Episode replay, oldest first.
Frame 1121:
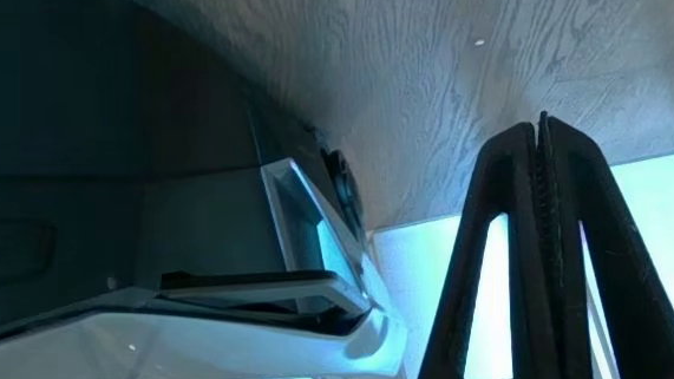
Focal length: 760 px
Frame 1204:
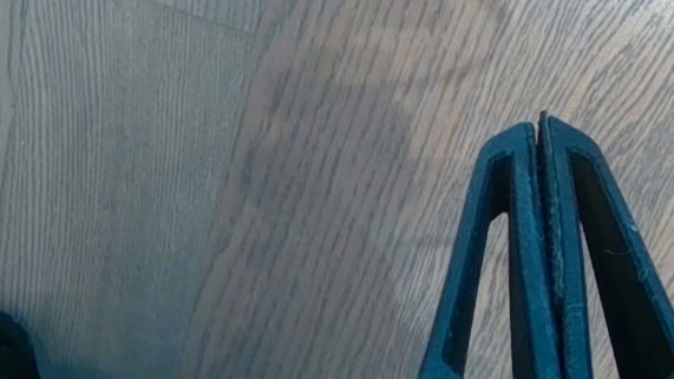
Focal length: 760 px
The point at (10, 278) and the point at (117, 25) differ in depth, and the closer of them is the point at (117, 25).
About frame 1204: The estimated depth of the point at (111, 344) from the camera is 21.1 in.
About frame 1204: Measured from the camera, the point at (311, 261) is 18.9 in away.
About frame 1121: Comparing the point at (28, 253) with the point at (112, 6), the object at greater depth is the point at (112, 6).
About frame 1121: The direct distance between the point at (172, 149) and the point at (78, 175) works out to 2.4 in.
